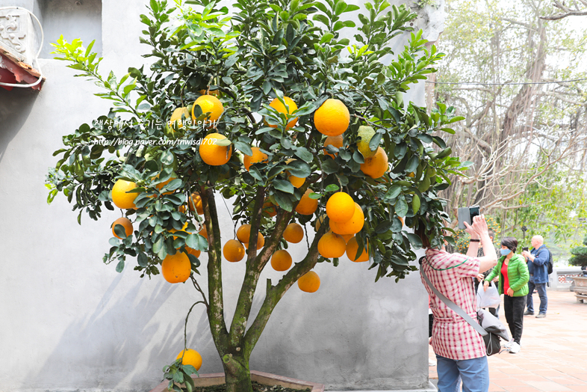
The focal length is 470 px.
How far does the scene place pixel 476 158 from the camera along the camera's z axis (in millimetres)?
15081

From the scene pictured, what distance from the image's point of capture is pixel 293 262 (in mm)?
4083

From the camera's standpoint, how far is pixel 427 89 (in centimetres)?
1431

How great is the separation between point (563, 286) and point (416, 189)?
18.0 metres

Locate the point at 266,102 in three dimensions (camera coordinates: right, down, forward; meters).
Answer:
(-0.13, -0.44, 2.17)

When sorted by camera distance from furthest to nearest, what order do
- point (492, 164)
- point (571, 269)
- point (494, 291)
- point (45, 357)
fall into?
1. point (571, 269)
2. point (492, 164)
3. point (494, 291)
4. point (45, 357)

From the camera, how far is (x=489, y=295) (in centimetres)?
547

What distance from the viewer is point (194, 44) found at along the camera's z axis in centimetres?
215

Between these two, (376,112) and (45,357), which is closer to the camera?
(376,112)

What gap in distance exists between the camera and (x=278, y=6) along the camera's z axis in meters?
2.14

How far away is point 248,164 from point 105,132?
2.72ft

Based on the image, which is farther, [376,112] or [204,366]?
[204,366]

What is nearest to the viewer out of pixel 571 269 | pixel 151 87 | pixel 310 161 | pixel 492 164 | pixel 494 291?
pixel 310 161

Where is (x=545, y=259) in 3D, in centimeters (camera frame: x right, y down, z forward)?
(523, 133, 984)

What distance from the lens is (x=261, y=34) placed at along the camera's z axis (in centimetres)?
218

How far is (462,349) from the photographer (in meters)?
2.90

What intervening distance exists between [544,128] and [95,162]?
1561 cm

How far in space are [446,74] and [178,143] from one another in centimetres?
1521

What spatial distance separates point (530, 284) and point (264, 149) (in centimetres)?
1043

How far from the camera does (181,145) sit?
209 centimetres

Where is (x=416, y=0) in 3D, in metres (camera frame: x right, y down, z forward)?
(1.08, -1.72, 4.15)

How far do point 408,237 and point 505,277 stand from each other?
515 cm

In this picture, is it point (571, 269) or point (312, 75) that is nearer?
point (312, 75)
